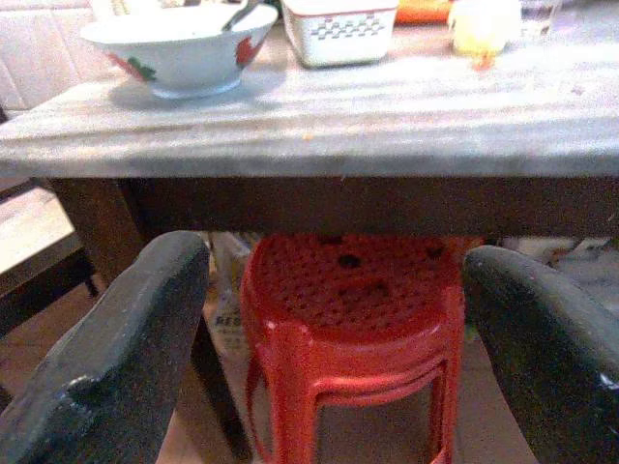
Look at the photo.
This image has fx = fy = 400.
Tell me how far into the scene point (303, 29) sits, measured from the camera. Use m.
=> Roughly 0.360 m.
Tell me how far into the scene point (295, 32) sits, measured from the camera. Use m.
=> Roughly 0.380 m.
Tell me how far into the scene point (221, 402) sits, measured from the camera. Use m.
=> Roughly 0.572 m.
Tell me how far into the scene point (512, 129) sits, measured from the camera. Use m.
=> Roughly 0.250 m.
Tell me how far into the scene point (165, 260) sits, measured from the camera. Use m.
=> Roughly 0.080 m.
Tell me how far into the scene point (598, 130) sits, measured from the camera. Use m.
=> Roughly 0.240 m.
